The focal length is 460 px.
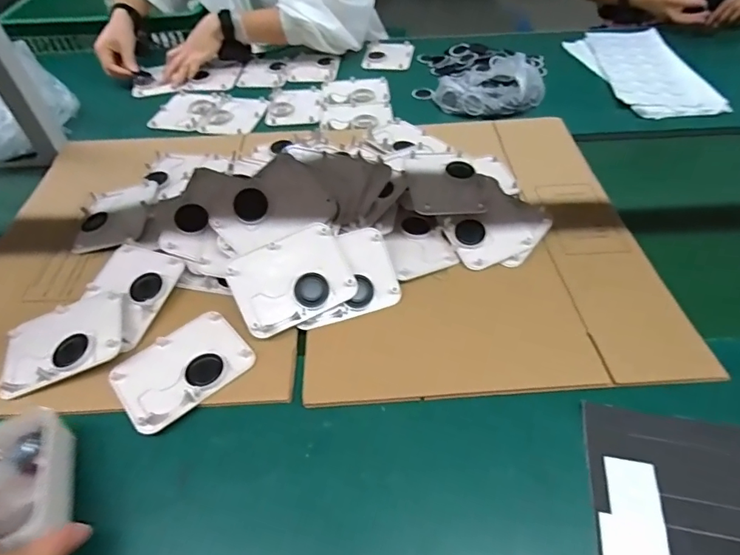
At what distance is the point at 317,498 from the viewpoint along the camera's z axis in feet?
1.290

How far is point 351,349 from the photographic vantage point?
1.603 feet

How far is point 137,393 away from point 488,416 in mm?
346

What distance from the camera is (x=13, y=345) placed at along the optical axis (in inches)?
19.32

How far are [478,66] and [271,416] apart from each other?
0.756 metres

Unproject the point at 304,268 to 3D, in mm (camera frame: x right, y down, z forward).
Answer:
(-74, -10, 510)

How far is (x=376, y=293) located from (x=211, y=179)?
0.904 ft

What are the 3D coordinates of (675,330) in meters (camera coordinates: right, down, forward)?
(0.357, 0.061, 0.534)

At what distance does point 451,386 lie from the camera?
457mm

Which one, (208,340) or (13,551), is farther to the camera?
(208,340)

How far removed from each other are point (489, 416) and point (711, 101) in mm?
721

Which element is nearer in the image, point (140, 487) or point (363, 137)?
point (140, 487)

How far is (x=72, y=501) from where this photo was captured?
38.1 centimetres

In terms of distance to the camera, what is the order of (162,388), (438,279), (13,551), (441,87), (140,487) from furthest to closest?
1. (441,87)
2. (438,279)
3. (162,388)
4. (140,487)
5. (13,551)

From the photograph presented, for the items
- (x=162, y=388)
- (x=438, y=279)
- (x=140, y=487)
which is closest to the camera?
(x=140, y=487)

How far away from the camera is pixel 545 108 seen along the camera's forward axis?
827mm

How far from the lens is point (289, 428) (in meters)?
0.435

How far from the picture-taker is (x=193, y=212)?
562 millimetres

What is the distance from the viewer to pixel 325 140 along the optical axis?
2.352 feet

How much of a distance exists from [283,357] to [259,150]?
395 mm

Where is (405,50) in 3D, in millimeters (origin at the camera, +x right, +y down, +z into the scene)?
(77, -490, 986)

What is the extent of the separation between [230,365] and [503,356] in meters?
0.284

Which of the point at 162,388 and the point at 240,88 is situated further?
the point at 240,88
